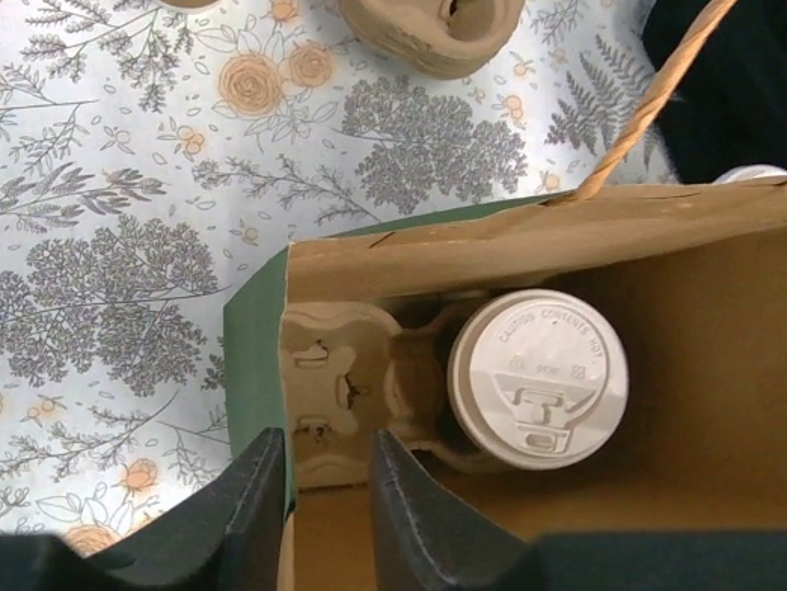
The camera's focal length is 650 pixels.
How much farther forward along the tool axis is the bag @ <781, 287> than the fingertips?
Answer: ~10.8 cm
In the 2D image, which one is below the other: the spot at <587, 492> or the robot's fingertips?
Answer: the spot at <587, 492>
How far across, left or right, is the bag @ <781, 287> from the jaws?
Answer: right: 18.4 cm
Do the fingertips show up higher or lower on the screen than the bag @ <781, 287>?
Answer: lower
